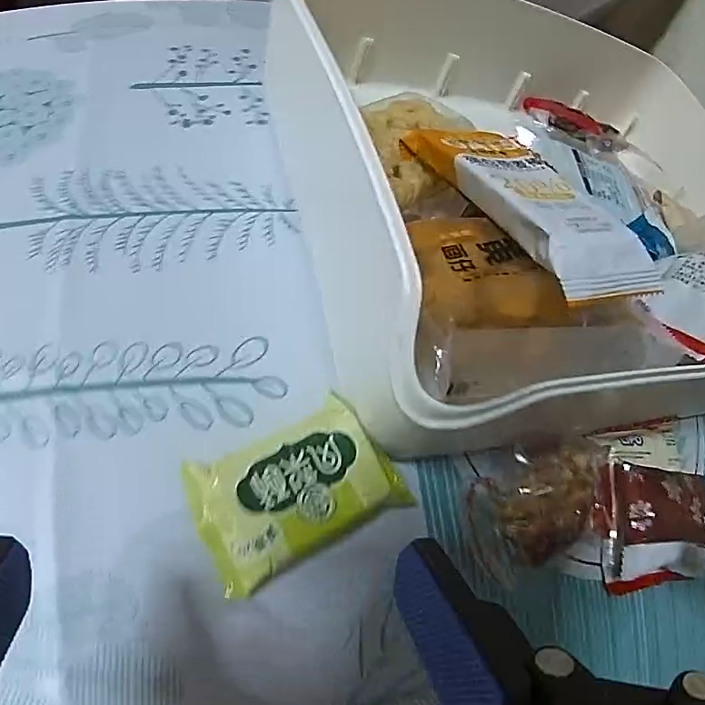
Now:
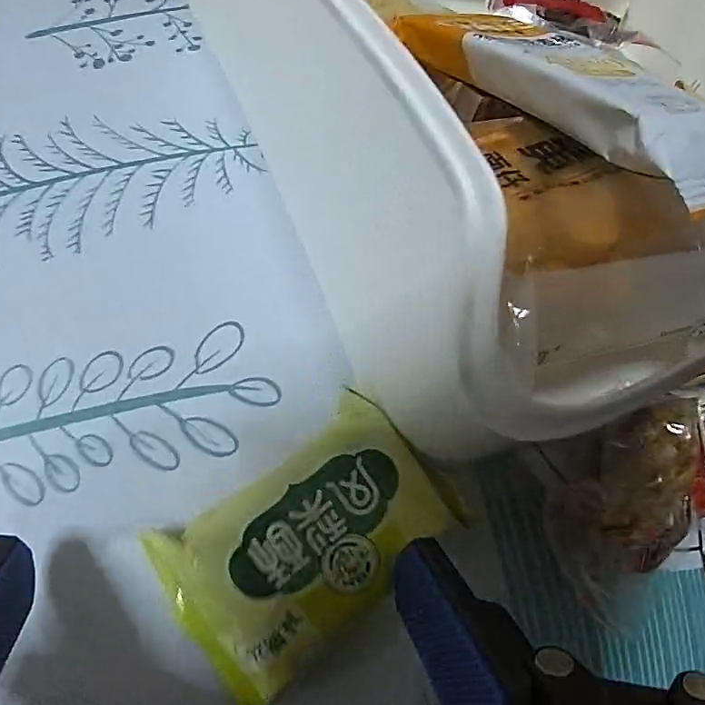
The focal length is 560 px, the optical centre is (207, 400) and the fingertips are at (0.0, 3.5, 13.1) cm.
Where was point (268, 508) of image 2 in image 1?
[267, 456]
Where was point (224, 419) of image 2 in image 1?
[246, 401]
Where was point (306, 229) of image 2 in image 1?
[322, 280]
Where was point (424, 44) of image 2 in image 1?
[432, 156]
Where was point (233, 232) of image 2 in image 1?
[270, 273]
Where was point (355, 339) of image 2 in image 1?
[341, 360]
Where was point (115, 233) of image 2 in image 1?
[187, 261]
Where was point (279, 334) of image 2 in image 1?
[292, 350]
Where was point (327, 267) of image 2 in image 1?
[331, 309]
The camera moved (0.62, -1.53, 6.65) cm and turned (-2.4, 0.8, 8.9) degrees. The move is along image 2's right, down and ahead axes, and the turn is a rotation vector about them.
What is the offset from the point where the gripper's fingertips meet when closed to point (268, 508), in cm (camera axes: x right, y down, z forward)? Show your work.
In image 1: (267, 456)
Lens distortion: small
Corrected for the turn = (267, 456) rotated by (2.4, -0.8, -8.9) degrees = (265, 423)
Disparity in y = 423 - 508 = -85 px
Pixels from centre = 423 - 400 = 23 px
Depth = (focal length * move down - pixels from centre * move ahead) / disparity = (560 * (-1.53) - 23 * 6.65) / (-85) = (-856.8 - 152.95) / (-85) = -1009.75 / (-85) = 11.9 cm
Right of the camera = (x - centre x) * depth / focal length = (268 - 207) * 11.9 / 560 = 1.3 cm
Down from the camera = (y - centre y) * depth / focal length = (508 - 400) * 11.9 / 560 = 2.3 cm
Offset = (right, down, depth) - fingertips = (1.3, 2.3, 11.9) - (0.0, 3.5, 13.1) = (1.3, -1.2, -1.2) cm
Would closing now pinch that exact spot? maybe
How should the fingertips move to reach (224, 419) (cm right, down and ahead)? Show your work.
In image 1: (246, 401)
Lens distortion: small
Corrected for the turn = (246, 401) rotated by (2.4, -0.8, -8.9) degrees = (236, 372)
Disparity in y = 372 - 419 = -47 px
Pixels from centre = 372 - 400 = -28 px
Depth = (focal length * move down - pixels from centre * move ahead) / disparity = (560 * (-1.53) - (-28) * 6.65) / (-47) = (-856.8 - (-186.2)) / (-47) = -670.6 / (-47) = 14.3 cm
Right of the camera = (x - centre x) * depth / focal length = (224 - 207) * 14.3 / 560 = 0.4 cm
Down from the camera = (y - centre y) * depth / focal length = (419 - 400) * 14.3 / 560 = 0.5 cm
Offset = (right, down, depth) - fingertips = (0.4, 0.5, 14.3) - (0.0, 3.5, 13.1) = (0.4, -3.0, 1.2) cm
Would closing now pinch that exact spot? no
